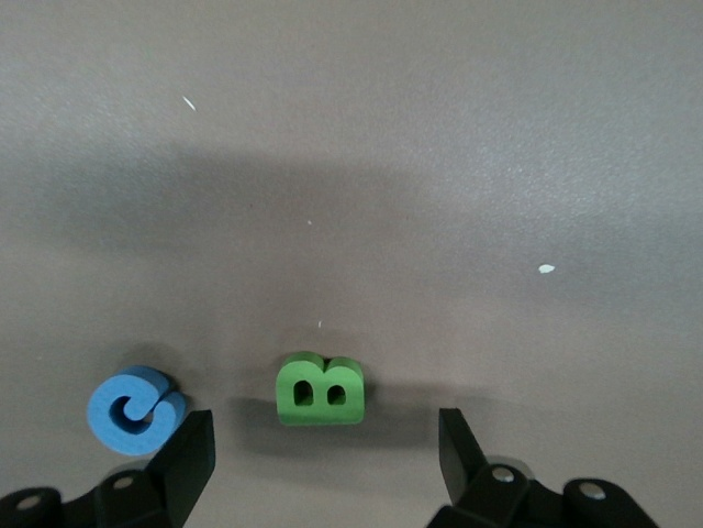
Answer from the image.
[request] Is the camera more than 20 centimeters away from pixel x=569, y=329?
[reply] No.
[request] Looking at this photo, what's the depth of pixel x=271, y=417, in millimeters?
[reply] 159 millimeters.
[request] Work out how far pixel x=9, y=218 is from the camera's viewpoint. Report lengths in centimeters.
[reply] 14.6 centimeters.
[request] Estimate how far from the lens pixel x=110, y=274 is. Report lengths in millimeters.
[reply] 149 millimeters.
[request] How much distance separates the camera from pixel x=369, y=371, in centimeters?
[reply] 15.4 centimeters.
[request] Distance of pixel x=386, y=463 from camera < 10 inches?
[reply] Yes.
